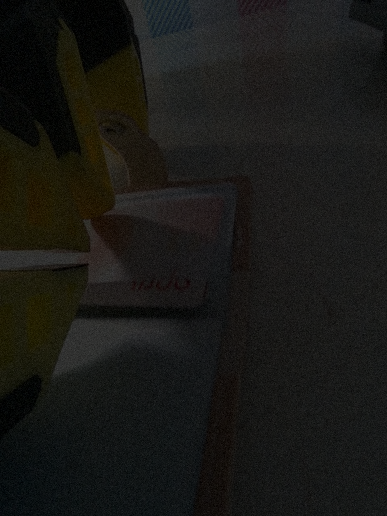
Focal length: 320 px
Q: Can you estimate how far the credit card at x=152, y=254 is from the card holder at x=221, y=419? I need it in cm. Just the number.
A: 5.5
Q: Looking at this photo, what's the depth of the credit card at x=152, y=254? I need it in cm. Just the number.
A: 10.8
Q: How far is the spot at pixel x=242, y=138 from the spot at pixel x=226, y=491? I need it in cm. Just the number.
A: 16.9
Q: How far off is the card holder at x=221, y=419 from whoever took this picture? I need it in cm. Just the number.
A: 7.5
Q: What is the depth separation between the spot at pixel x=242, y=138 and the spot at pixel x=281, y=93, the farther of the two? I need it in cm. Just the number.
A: 4.2
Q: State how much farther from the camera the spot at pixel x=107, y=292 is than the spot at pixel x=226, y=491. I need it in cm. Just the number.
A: 3.7
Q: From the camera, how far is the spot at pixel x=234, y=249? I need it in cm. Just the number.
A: 11.6
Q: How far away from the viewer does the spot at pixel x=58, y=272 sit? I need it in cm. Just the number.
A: 7.1
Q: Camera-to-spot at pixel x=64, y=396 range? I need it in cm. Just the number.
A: 8.7
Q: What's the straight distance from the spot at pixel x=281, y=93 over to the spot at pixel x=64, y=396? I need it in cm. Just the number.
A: 23.2
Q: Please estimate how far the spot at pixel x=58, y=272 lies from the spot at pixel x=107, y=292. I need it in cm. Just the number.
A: 3.1
